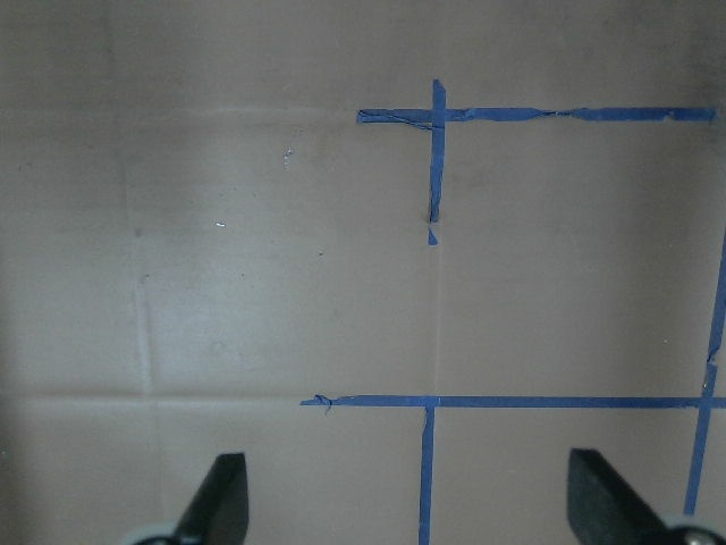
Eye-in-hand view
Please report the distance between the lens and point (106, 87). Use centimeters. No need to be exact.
Point (106, 87) sits about 41 centimeters away.

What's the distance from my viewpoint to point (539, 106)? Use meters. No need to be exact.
Somewhere near 0.41 meters.

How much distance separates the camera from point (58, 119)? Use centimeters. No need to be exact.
The camera is 42 centimeters from point (58, 119).

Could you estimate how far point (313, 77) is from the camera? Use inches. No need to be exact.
16 inches.

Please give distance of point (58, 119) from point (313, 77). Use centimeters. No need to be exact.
My estimate is 21 centimeters.

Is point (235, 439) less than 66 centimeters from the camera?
yes

